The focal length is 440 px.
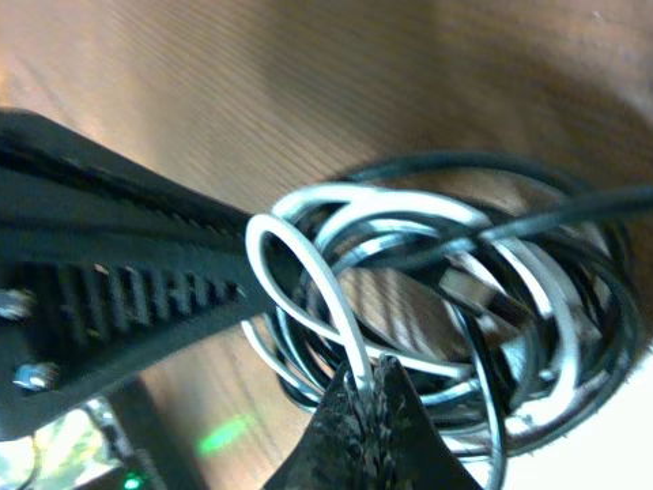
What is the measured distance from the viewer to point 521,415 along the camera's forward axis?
113 mm

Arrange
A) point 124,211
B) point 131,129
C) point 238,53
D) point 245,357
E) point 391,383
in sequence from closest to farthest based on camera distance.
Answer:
point 391,383, point 124,211, point 238,53, point 245,357, point 131,129

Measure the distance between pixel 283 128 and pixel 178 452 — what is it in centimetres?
30.6

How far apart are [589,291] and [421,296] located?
0.061 meters

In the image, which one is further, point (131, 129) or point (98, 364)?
point (131, 129)

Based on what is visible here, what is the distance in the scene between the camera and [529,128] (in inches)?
4.41

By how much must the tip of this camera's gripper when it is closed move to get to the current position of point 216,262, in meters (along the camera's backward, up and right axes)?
(-0.014, 0.030, -0.033)

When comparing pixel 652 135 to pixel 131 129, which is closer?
pixel 652 135

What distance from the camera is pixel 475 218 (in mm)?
92

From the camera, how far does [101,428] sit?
1.316 ft

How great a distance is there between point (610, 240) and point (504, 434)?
0.175 ft

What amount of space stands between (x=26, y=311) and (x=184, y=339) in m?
0.034

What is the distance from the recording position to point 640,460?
10.6cm

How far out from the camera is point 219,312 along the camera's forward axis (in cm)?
11.6

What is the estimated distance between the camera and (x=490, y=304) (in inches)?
3.91

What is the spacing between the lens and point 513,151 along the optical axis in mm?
116

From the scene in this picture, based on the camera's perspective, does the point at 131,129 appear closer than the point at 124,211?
No

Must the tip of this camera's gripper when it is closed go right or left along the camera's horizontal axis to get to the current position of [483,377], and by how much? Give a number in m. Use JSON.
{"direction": "right", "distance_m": 0.031}

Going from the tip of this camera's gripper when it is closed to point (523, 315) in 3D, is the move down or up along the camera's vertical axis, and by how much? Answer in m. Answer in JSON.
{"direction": "up", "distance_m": 0.018}

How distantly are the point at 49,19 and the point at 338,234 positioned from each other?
439 millimetres

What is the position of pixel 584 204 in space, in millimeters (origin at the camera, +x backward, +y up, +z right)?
(-90, 9, 55)

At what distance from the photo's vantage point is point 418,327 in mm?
155

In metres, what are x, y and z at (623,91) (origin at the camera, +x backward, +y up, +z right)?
(-0.095, 0.035, 0.068)

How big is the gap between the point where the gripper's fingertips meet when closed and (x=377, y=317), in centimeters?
7.5

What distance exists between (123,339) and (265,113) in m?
0.121

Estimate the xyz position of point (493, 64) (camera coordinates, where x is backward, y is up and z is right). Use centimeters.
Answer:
(-11.6, 4.9, 4.5)

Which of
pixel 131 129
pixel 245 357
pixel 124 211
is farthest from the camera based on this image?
pixel 131 129
